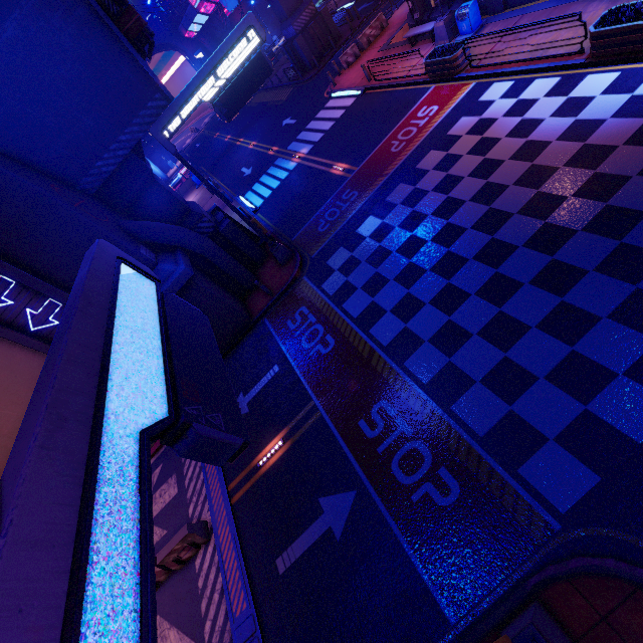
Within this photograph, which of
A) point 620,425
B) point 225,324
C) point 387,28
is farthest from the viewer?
point 387,28

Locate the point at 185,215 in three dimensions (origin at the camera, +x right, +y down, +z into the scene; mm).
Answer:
(-6447, -5020, 15227)

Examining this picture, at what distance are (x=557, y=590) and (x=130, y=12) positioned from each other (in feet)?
60.6

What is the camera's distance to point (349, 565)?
7426 mm

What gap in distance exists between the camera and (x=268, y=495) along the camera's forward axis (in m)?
9.70

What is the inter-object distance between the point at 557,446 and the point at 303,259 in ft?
38.5

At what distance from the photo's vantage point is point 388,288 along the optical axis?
36.2ft

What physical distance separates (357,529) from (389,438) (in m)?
2.25

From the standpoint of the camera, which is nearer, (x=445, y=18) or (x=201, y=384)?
(x=201, y=384)

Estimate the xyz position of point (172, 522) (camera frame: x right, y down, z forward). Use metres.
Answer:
(-5.38, 7.27, 11.60)

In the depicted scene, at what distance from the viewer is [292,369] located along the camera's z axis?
11.9 m

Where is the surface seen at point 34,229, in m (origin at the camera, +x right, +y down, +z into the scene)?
(-9.09, -2.91, 10.19)

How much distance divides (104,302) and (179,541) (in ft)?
32.5

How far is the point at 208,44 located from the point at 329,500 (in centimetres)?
5992

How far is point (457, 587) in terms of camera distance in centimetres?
611

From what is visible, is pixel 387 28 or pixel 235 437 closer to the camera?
pixel 235 437

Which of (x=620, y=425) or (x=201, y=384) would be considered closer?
(x=201, y=384)

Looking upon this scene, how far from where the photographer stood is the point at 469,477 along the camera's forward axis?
6.88 m

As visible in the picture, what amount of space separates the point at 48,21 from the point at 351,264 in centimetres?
1091

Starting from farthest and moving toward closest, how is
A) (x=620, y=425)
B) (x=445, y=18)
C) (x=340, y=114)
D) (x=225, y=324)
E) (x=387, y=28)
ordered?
(x=387, y=28)
(x=340, y=114)
(x=445, y=18)
(x=225, y=324)
(x=620, y=425)

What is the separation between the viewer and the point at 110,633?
1.28m

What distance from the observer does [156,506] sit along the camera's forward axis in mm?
12586

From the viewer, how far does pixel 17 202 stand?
9617 millimetres
